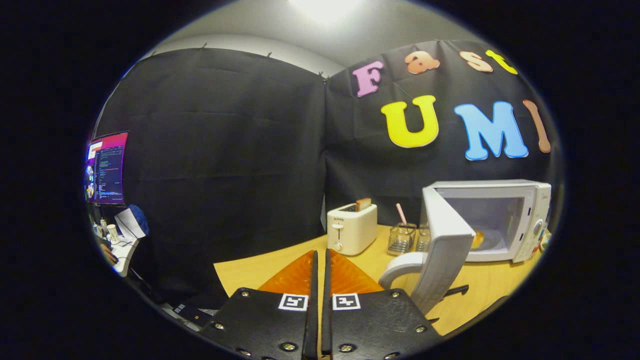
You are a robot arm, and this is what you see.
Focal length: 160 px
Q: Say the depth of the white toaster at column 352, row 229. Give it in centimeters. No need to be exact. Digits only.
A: 46
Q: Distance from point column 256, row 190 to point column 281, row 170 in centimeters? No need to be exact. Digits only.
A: 19
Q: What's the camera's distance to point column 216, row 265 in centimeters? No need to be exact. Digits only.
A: 34
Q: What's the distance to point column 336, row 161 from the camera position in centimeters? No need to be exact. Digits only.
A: 99
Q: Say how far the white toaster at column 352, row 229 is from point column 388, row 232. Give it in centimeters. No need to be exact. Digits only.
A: 30
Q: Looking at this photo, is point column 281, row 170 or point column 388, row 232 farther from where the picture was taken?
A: point column 281, row 170
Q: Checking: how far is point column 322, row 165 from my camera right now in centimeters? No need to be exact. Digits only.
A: 104
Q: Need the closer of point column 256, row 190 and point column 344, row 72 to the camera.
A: point column 256, row 190
